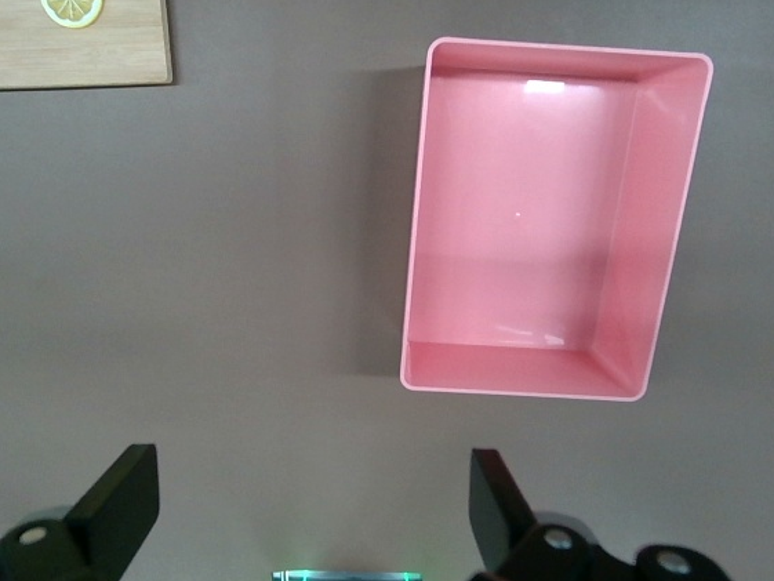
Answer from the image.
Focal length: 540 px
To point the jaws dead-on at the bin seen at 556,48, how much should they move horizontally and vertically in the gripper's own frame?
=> Right: 18.5 cm, up: 20.7 cm
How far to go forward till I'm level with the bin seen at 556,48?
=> ~30.9 cm
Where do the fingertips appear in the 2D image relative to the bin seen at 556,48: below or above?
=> Below
